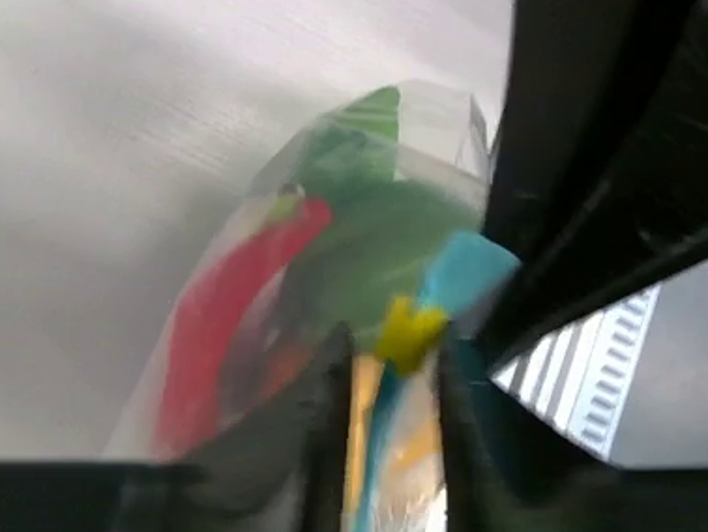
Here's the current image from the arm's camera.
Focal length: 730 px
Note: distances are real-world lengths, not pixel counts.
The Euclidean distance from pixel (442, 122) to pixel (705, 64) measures 333 mm.
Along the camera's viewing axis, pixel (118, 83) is 373 mm out.
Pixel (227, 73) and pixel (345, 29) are 75 mm apart.
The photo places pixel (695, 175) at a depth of 119 mm.
